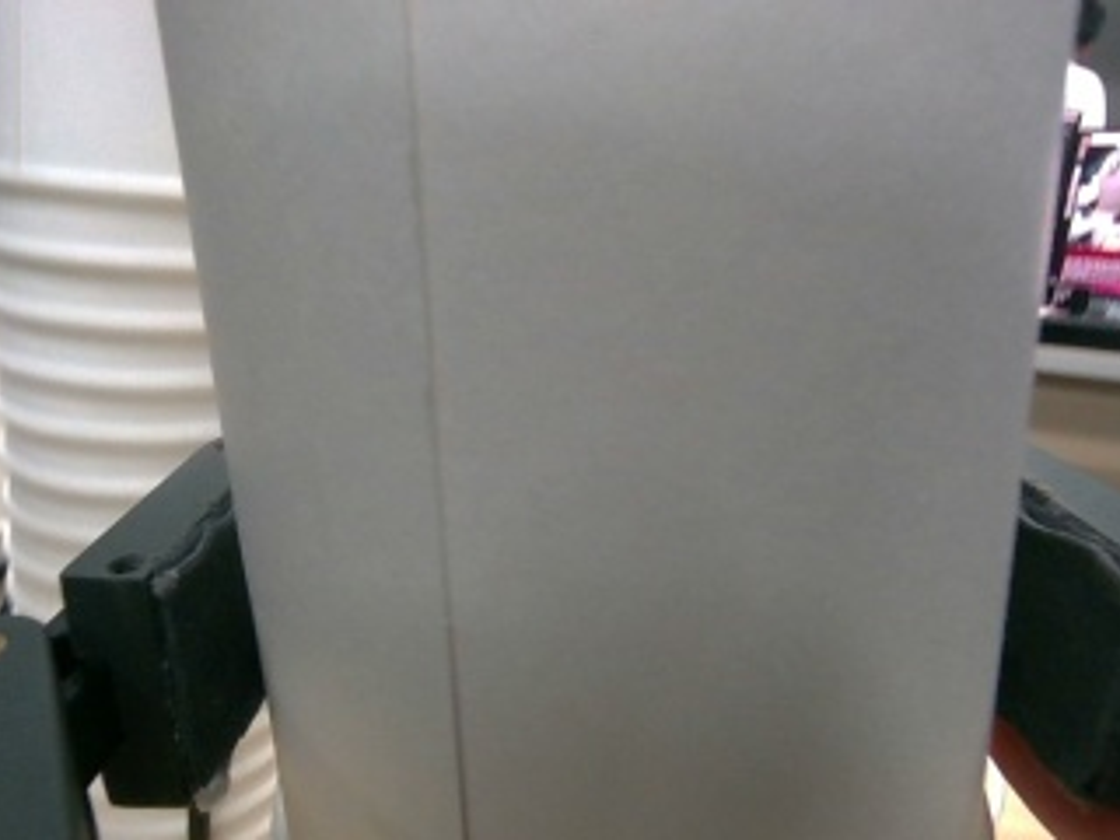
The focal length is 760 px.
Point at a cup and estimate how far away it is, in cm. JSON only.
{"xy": [645, 351], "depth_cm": 4.8}
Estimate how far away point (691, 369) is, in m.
0.049
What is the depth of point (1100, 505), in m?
0.070
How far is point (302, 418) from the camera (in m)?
0.054
